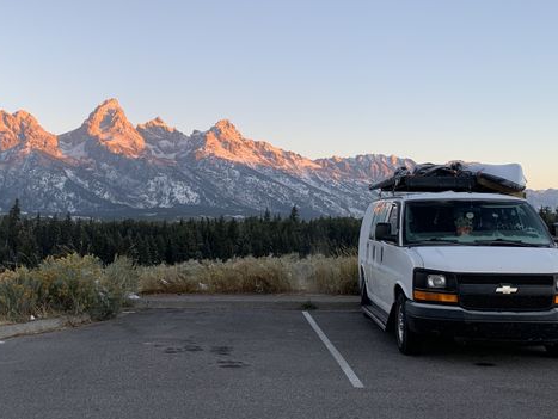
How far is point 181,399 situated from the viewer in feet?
21.8

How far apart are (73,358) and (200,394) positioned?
2.31 meters

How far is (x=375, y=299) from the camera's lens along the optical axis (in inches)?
434

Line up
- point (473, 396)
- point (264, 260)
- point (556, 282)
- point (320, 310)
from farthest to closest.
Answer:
1. point (264, 260)
2. point (320, 310)
3. point (556, 282)
4. point (473, 396)

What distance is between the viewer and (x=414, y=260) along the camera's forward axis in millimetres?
8619

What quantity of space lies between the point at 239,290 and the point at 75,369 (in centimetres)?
738

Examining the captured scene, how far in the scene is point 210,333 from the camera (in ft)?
34.5

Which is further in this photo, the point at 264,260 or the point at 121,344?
the point at 264,260

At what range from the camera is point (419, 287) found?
8.45 meters

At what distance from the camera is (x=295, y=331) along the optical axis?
1084cm

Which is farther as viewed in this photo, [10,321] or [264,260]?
[264,260]

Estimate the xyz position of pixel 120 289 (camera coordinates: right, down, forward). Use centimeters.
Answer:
(-285, 144, 1211)

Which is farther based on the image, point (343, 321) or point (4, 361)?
point (343, 321)

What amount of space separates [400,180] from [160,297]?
5444 millimetres

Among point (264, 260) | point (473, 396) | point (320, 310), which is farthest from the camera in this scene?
point (264, 260)

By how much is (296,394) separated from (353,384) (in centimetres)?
76

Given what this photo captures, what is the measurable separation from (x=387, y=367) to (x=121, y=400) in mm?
3307

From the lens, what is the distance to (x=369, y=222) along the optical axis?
1247 cm

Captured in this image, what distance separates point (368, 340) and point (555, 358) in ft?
7.84

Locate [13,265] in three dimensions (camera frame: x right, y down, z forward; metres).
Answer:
(-5.79, 1.24, 14.52)

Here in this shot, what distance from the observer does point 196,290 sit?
48.9ft

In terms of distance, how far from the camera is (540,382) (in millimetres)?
7780

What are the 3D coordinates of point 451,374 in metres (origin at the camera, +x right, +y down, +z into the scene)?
(1.92, 1.85, 8.04)
